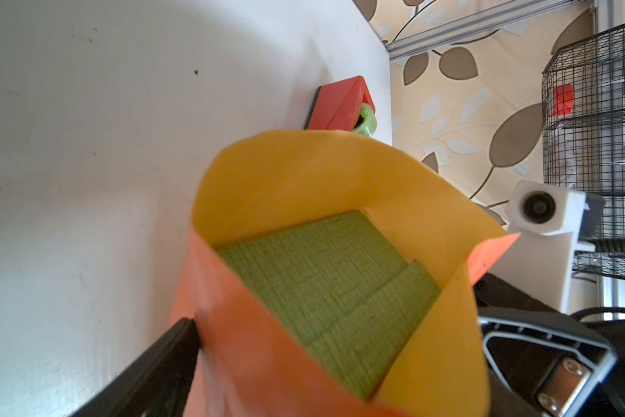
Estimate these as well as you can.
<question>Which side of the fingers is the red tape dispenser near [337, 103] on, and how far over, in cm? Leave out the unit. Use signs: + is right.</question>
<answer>+4</answer>
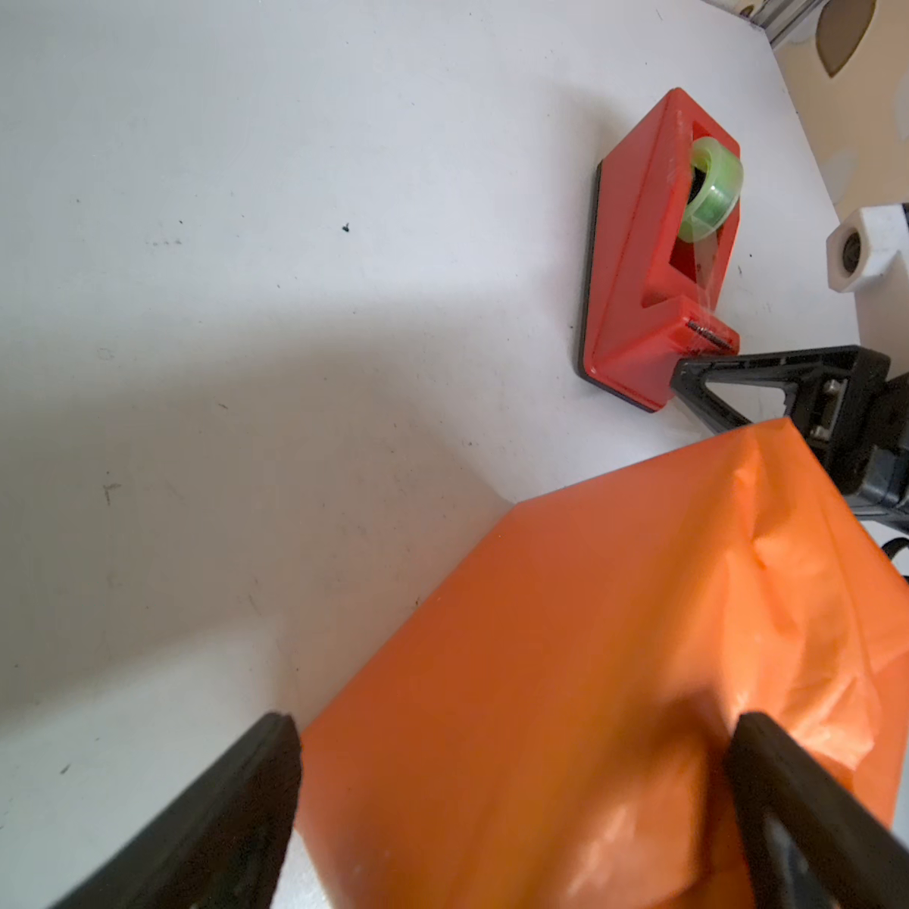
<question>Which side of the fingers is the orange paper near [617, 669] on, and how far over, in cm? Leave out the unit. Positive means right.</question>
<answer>+2</answer>
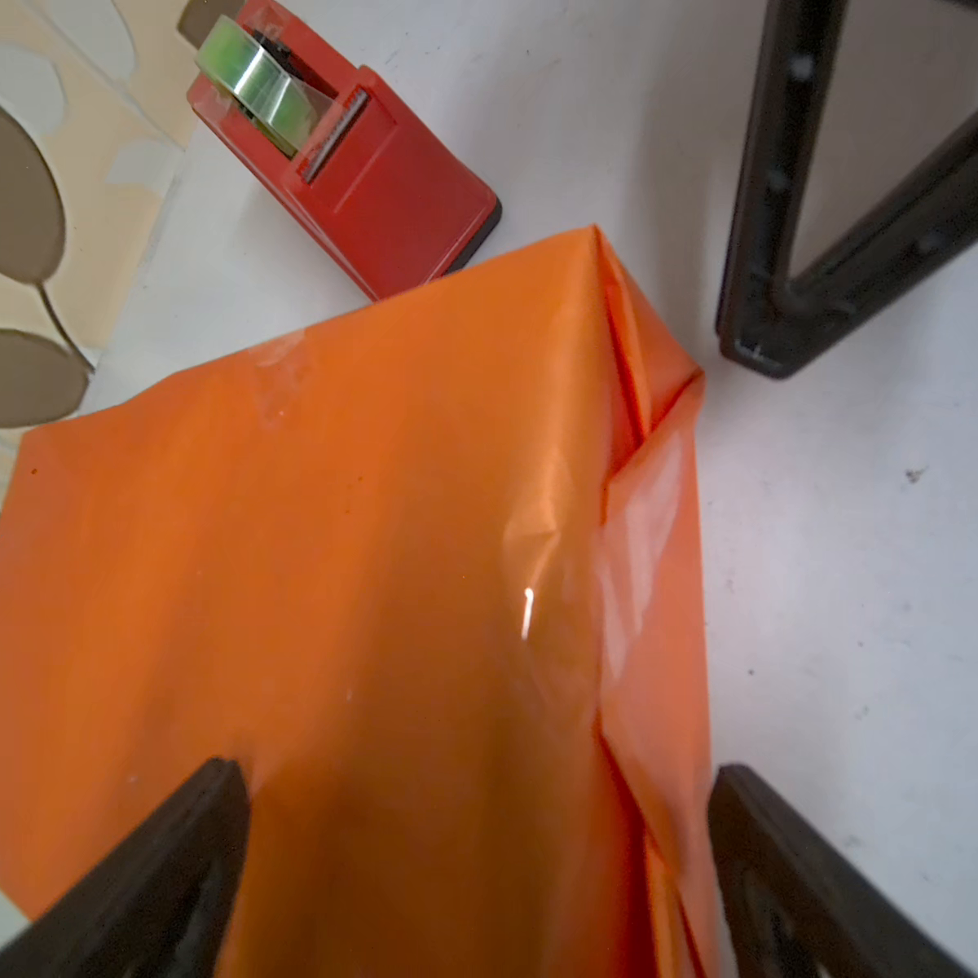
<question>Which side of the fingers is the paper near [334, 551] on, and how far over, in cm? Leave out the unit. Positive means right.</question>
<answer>-3</answer>
